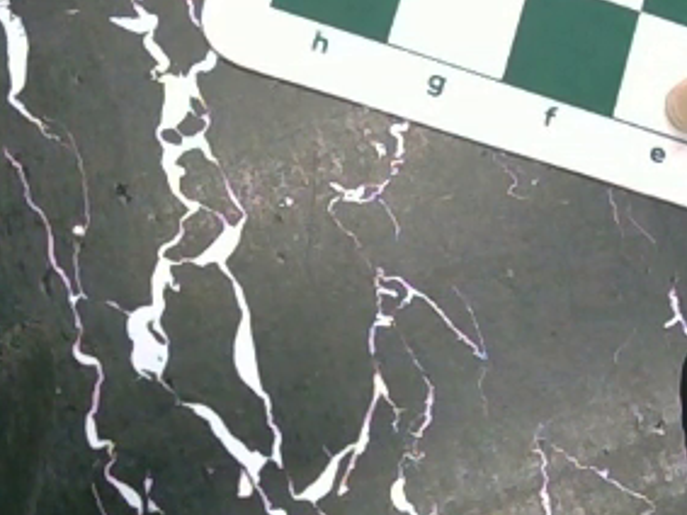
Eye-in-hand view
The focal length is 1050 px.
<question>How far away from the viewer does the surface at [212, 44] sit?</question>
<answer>Looks like 0.314 metres.</answer>
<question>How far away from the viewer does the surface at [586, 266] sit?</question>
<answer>Looks like 0.320 metres.</answer>
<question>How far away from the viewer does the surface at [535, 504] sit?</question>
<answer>Looks like 0.312 metres.</answer>
